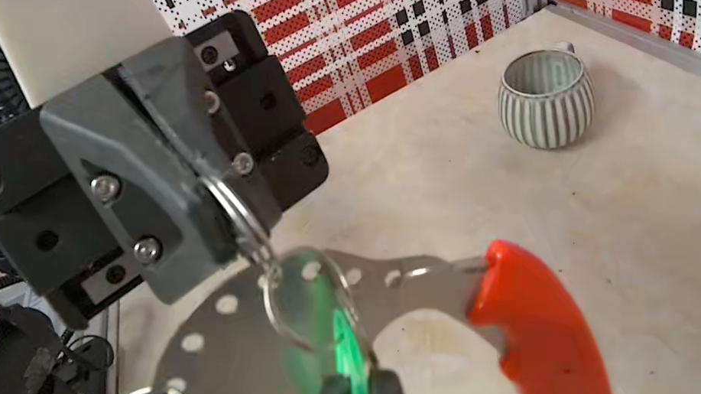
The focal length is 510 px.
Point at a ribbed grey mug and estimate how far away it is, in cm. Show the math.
Pixel: (552, 104)
Endpoints: (531, 52), (560, 147)
Size in the image = √((560 − 531)² + (147 − 52)²) = 99 px
True size ≈ 10.8 cm
Depth = focal length × true size ÷ size in the image = 510 × 10.8 ÷ 99 = 55.6 cm
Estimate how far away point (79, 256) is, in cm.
16.0
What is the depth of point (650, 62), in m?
0.633
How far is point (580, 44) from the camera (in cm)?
71.4
